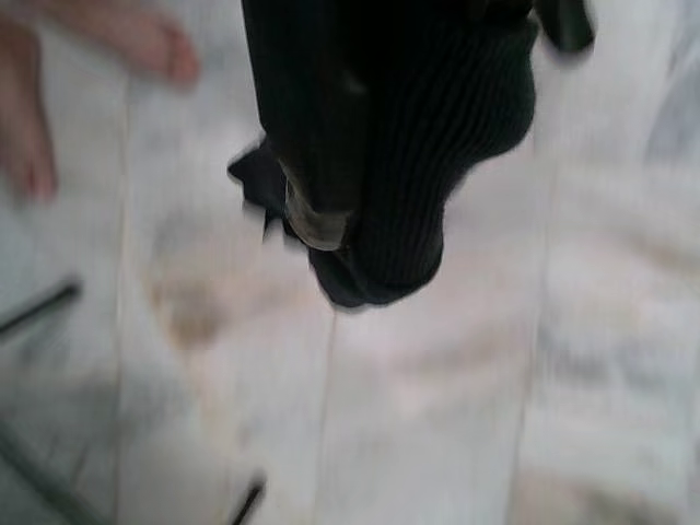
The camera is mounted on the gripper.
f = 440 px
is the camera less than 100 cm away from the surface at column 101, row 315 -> yes
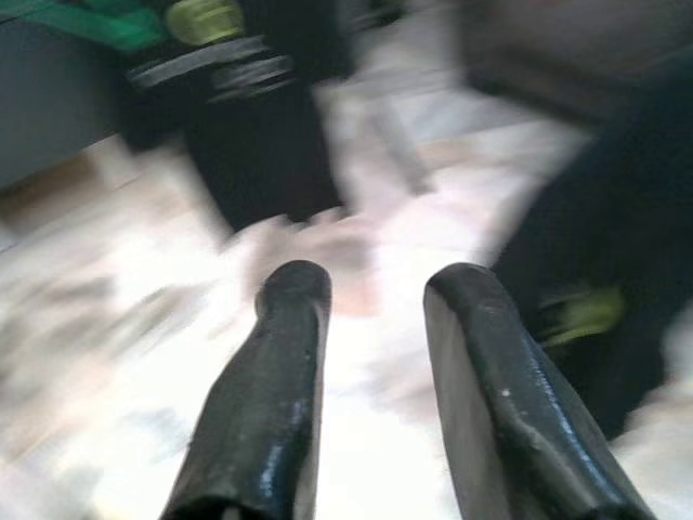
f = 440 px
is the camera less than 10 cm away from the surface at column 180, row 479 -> yes
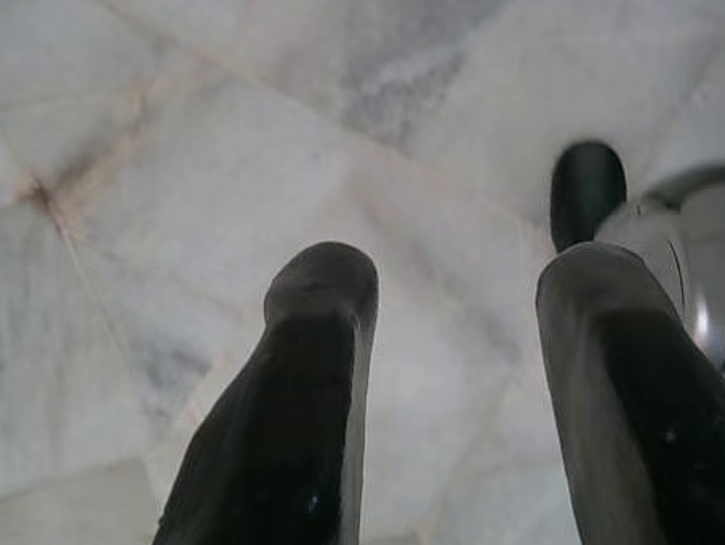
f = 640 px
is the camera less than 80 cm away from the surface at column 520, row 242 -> yes
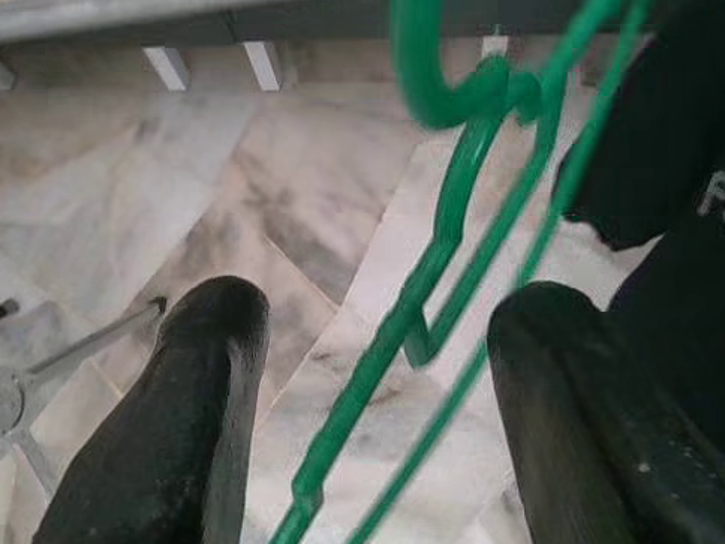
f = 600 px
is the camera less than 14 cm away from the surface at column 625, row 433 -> yes
